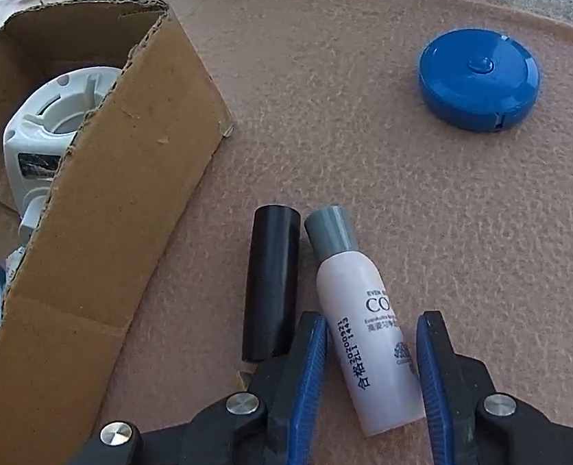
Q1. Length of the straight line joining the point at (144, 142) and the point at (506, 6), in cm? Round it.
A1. 18 cm

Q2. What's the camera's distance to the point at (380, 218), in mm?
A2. 145 mm

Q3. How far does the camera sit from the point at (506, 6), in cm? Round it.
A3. 17 cm

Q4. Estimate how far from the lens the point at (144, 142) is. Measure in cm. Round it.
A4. 13 cm

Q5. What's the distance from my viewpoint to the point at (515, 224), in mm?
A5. 130 mm

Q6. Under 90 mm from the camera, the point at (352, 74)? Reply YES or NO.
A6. NO

